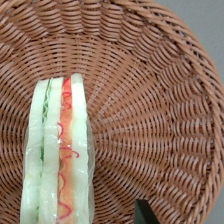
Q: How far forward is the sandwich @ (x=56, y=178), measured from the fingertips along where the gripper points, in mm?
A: 18 mm.
